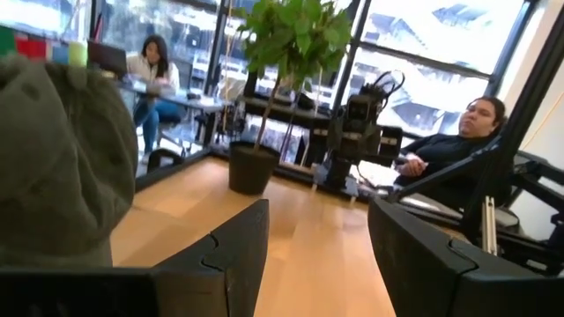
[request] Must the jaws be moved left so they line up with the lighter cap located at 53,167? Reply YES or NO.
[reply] YES
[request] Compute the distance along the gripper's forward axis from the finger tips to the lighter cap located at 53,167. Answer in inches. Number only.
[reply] 2.2
